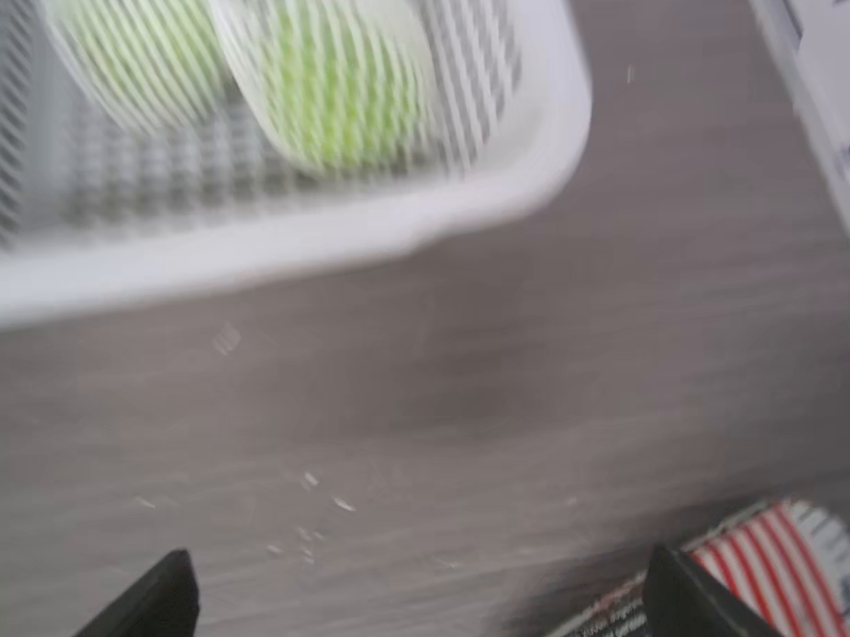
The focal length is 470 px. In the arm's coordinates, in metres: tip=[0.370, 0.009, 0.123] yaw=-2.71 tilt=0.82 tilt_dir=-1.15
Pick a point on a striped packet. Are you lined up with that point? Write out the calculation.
Striped packet: at (802, 575)
Going straight down, the gripper lands at: (433, 528)
Gap right in the image ≈ 0.136 m
Gap up in the image ≈ -0.012 m
Image right, in the arm's axes = (cos(yaw), sin(yaw)) = (cos(-2.71), sin(-2.71)) = (-0.908, -0.418)
Image up, in the arm's axes = (-sin(yaw), cos(yaw)) = (0.418, -0.908)
Move = gap right * image right + gap up * image up = 0.136 * (-0.908, -0.418) + (-0.012) * (0.418, -0.908) = (-0.129, -0.046) m
New position = tip + move = (0.370, 0.009) + (-0.129, -0.046) = (0.241, -0.037) m
Distance to move = sqrt((-0.129)^2 + (-0.046)^2) = 0.137 m
Lined up (within 0.02 m)? 0.137 >= 0.02, so no
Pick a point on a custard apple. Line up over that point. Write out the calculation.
Custard apple: at (327, 83)
Going straight down, the gripper lands at: (433, 528)
Gap right in the image ≈ -0.047 m
Gap up in the image ≈ 0.167 m
Image right, in the arm's axes = (cos(yaw), sin(yaw)) = (cos(-2.71), sin(-2.71)) = (-0.908, -0.418)
Image up, in the arm's axes = (-sin(yaw), cos(yaw)) = (0.418, -0.908)
Move = gap right * image right + gap up * image up = -0.047 * (-0.908, -0.418) + 0.167 * (0.418, -0.908) = (0.112, -0.132) m
New position = tip + move = (0.370, 0.009) + (0.112, -0.132) = (0.482, -0.123) m
Distance to move = sqrt(0.112^2 + (-0.132)^2) = 0.173 m
Already lined up (within 0.02 m)? 0.173 >= 0.02, so no
